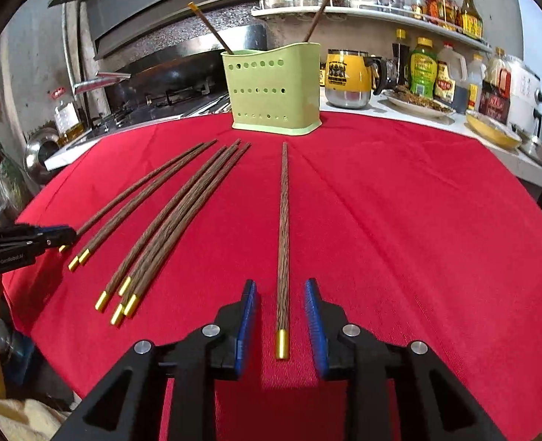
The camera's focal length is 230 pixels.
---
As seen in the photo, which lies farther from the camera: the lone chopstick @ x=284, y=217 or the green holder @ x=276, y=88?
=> the green holder
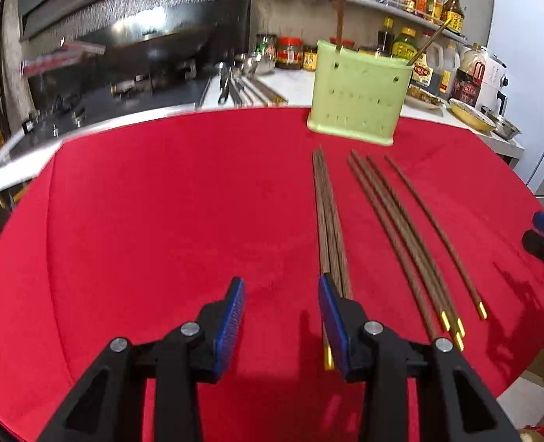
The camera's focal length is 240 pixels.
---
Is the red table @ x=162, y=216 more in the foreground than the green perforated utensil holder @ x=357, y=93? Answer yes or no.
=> yes
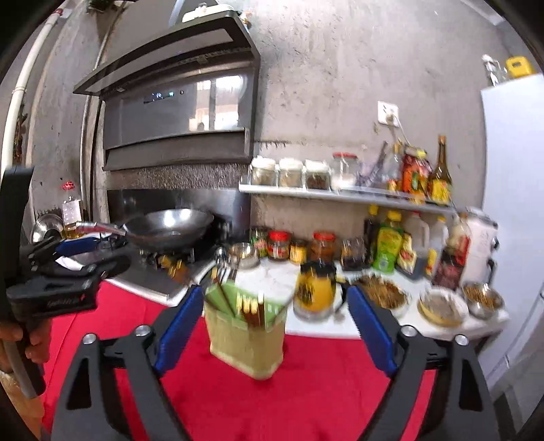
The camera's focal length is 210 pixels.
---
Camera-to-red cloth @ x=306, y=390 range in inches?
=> approximately 11.3 in
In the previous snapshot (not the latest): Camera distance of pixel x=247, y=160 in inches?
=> approximately 11.0 in
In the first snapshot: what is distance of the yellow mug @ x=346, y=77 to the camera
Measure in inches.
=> approximately 14.7 in
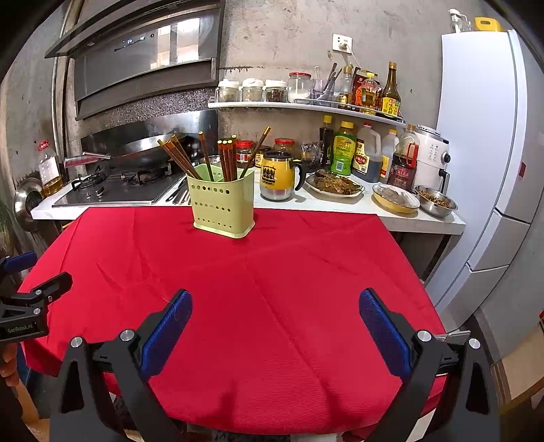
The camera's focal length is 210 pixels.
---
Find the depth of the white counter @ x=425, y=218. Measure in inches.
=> approximately 23.6 in
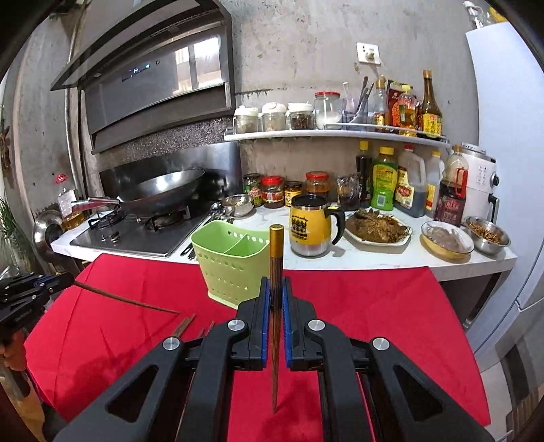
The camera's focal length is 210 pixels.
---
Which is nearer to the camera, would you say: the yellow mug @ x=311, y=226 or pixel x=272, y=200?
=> the yellow mug @ x=311, y=226
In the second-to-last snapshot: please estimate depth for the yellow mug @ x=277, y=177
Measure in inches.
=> approximately 22.1 in
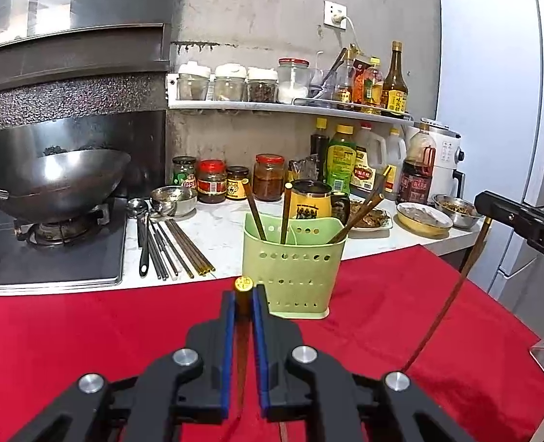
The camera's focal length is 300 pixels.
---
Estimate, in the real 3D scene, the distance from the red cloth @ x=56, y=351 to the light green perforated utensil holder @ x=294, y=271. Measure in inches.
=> approximately 13.5 in
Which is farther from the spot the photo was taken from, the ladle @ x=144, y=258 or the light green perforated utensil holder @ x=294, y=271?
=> the ladle
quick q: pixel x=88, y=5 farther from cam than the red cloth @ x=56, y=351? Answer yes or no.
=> yes
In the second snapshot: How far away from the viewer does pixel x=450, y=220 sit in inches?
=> approximately 9.0 in
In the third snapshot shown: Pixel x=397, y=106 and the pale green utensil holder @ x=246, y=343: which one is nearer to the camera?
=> the pale green utensil holder @ x=246, y=343
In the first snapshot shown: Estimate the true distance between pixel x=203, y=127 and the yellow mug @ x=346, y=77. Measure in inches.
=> approximately 11.7 in
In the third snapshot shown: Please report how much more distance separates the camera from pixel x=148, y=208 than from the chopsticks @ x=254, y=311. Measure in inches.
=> approximately 25.7 in
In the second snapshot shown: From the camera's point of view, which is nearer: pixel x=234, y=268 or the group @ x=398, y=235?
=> pixel x=234, y=268
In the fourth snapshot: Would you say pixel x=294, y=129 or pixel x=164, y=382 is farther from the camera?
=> pixel x=294, y=129
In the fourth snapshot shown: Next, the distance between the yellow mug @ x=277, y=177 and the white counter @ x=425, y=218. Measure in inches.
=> approximately 21.1 in
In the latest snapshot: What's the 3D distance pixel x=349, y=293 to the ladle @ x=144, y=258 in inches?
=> approximately 15.0 in
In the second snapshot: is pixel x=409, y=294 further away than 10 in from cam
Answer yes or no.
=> no
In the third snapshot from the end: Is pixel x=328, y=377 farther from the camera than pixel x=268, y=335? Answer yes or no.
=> no
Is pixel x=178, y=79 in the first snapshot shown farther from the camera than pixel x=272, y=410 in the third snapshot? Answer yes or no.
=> yes
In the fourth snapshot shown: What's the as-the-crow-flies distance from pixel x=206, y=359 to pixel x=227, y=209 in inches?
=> approximately 11.2 in
